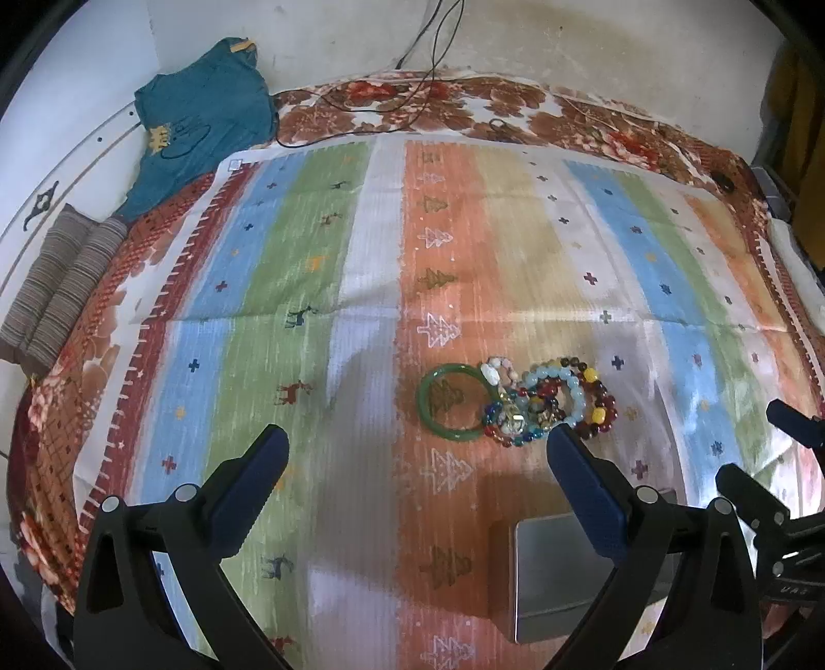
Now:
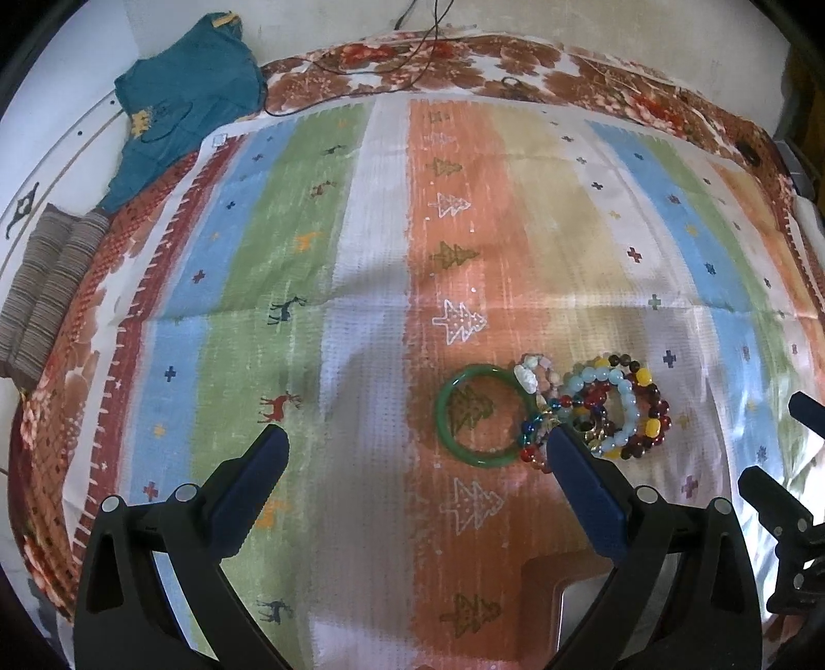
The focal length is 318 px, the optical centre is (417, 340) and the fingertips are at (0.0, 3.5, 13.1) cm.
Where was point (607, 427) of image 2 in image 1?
[557, 413]
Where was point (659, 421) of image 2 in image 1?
[604, 410]
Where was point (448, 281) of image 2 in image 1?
[431, 299]
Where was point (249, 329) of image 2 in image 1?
[268, 331]
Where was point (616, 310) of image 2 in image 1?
[569, 323]
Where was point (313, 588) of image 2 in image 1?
[312, 539]
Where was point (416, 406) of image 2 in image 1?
[403, 393]
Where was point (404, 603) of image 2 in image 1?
[389, 553]
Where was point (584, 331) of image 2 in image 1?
[541, 339]
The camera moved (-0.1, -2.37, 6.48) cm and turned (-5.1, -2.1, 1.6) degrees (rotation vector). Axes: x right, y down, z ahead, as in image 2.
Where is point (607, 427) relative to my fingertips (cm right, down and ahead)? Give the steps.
Match in image 1: (557, 413)
Lens distortion: too large to triangulate
Depth by eye ~ 19.2 cm
Right of the camera ~ 13.6 cm
Down from the camera ~ 6.3 cm
From the fingertips = (right, down, depth) - fingertips = (13.6, 6.3, 19.2) - (0.0, 3.5, 13.1) = (13.6, 2.8, 6.1) cm
Would the fingertips close on that exact spot? no
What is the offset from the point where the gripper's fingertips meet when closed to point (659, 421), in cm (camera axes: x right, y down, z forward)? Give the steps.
Match in image 1: (604, 410)
Lens distortion: too large to triangulate
Depth by eye ~ 18.1 cm
Right of the camera ~ 18.1 cm
Down from the camera ~ 6.1 cm
From the fingertips = (right, down, depth) - fingertips = (18.1, 6.1, 18.1) - (0.0, 3.5, 13.1) = (18.1, 2.6, 5.0) cm
Would the fingertips close on that exact spot? no
